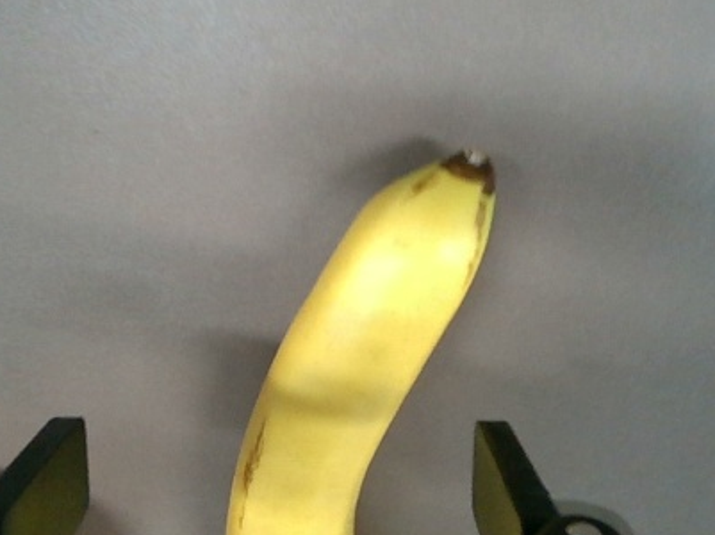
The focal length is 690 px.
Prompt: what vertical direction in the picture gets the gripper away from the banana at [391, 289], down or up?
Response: down

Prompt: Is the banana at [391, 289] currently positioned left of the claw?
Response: nope

